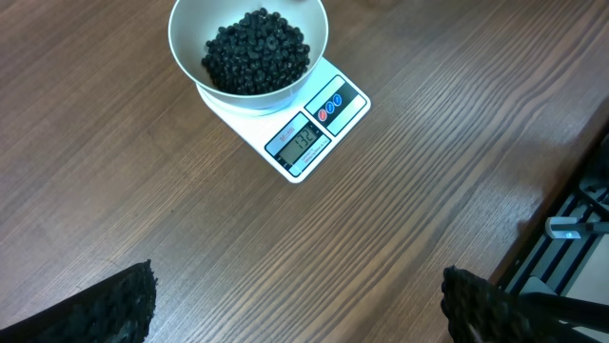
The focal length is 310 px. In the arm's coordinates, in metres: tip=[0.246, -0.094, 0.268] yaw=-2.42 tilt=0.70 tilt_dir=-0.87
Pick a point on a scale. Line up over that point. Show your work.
Scale: at (314, 124)
Where the gripper would land: (300, 256)
Error right in the picture ≈ 0.016 m
Error up in the picture ≈ 0.160 m
Picture right, in the arm's axes = (cos(yaw), sin(yaw)) = (cos(-2.42), sin(-2.42)) = (-0.751, -0.661)
Picture up, in the arm's axes = (-sin(yaw), cos(yaw)) = (0.661, -0.751)
Move = error right × picture right + error up × picture up = 0.016 × (-0.751, -0.661) + 0.160 × (0.661, -0.751) = (0.094, -0.131) m
New position = tip + move = (0.246, -0.094) + (0.094, -0.131) = (0.340, -0.225) m
Length of the move = √(0.094² + (-0.131)²) = 0.161 m
Already lined up (within 0.02 m)? 0.161 ≥ 0.02, so no
